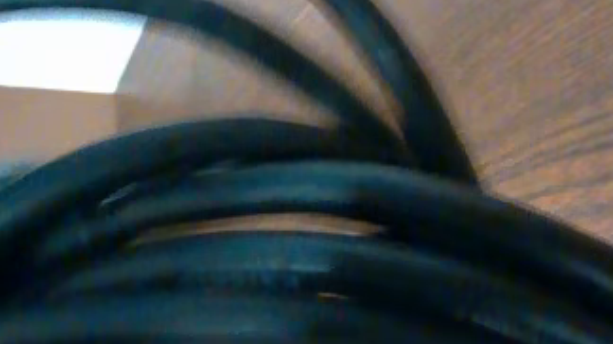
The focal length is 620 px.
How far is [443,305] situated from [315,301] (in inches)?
0.59

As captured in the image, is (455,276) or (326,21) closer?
(455,276)

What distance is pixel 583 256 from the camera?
73mm

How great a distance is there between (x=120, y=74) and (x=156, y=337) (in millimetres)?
954

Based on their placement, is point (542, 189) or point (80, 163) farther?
point (542, 189)

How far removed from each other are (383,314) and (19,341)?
0.136 ft

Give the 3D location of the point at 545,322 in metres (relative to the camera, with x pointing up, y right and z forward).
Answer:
(-0.017, 0.028, 0.071)

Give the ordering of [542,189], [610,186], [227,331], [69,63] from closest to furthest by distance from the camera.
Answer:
[227,331] < [610,186] < [542,189] < [69,63]

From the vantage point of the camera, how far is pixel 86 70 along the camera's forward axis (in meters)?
0.936

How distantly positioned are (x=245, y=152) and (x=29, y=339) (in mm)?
33

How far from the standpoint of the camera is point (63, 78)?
944 mm

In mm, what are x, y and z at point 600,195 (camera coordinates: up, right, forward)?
(-8, 104, 214)

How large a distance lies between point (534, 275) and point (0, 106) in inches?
39.02

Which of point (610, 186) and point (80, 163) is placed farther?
point (610, 186)

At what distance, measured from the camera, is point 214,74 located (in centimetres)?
58.1

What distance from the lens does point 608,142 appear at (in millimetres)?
212

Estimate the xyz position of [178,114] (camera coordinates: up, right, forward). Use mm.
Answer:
(64, -141, 681)

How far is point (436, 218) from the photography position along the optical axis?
0.239ft

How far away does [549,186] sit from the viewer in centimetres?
23.4

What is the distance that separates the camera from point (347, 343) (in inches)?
2.73

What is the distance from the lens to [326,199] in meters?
0.075

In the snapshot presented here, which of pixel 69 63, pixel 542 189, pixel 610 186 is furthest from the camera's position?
pixel 69 63
